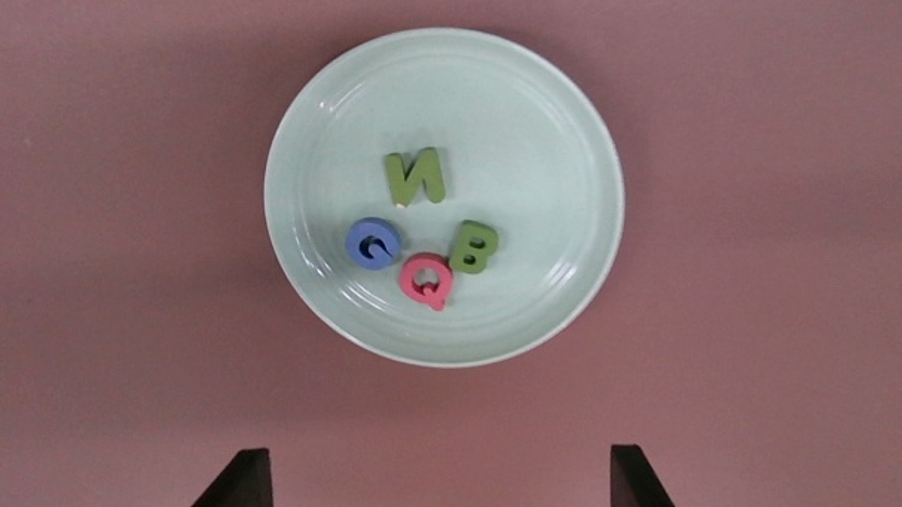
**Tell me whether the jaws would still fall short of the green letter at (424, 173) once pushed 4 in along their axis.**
yes

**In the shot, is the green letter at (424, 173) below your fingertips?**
no

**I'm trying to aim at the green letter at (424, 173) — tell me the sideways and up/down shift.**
0.7 in left, 3.2 in up

